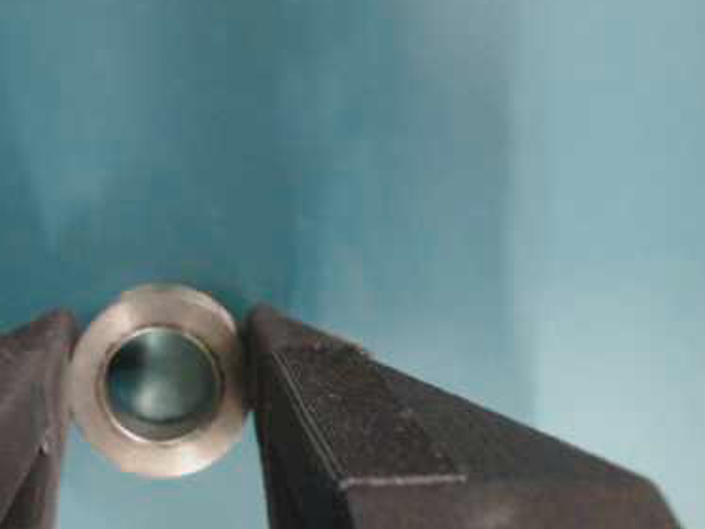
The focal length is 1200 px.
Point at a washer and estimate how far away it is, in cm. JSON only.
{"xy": [161, 382], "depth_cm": 16.3}
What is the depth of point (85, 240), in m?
0.165
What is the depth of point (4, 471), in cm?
11.4
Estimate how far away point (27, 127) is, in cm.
16.3
